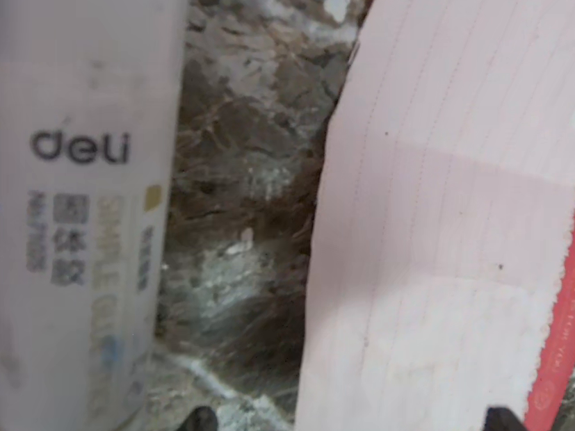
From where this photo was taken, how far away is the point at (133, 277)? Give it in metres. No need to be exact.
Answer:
Looks like 0.08 metres.
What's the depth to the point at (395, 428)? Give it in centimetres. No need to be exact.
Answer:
About 16 centimetres.
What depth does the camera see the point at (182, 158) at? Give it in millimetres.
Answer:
Depth: 95 millimetres.
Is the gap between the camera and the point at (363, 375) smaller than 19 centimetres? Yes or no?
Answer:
Yes
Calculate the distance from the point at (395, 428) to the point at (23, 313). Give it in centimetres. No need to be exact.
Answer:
Roughly 12 centimetres in a straight line.
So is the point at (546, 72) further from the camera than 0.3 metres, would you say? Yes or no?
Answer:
No
